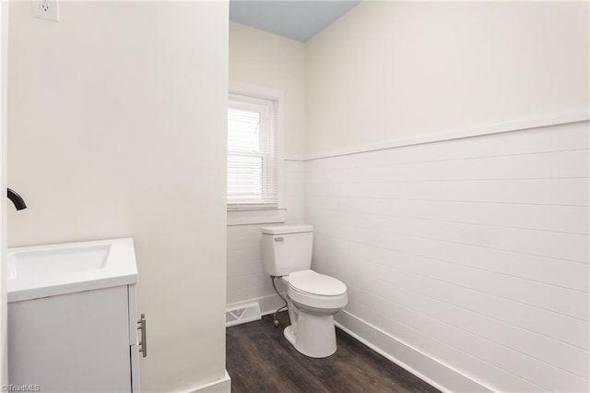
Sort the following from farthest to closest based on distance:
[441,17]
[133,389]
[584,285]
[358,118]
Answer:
1. [358,118]
2. [441,17]
3. [584,285]
4. [133,389]

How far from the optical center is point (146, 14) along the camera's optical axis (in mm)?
1269

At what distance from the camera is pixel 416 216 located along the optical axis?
5.55 feet

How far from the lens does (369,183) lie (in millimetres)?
2010

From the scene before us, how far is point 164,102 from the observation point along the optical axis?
4.32 feet

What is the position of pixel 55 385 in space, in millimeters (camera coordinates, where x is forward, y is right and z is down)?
(674, -577, 455)

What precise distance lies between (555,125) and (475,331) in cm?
103

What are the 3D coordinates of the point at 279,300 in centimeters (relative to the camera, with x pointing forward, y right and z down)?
(255, -14, 95)

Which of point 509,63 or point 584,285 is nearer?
point 584,285

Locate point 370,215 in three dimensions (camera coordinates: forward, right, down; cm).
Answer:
(200, 54, 14)

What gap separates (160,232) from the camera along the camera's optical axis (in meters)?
1.33

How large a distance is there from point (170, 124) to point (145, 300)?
2.74 ft

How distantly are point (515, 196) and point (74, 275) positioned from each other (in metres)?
1.69

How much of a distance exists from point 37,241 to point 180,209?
0.54 meters

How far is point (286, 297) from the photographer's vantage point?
2486 mm

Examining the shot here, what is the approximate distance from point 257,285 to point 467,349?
159 cm

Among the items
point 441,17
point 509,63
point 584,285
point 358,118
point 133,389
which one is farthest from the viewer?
point 358,118

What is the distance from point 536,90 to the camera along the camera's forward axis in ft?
3.99

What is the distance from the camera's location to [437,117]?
158 cm

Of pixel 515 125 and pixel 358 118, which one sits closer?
pixel 515 125

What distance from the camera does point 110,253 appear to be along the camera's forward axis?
3.29 feet

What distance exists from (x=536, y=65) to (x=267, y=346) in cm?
218

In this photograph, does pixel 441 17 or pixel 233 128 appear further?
pixel 233 128
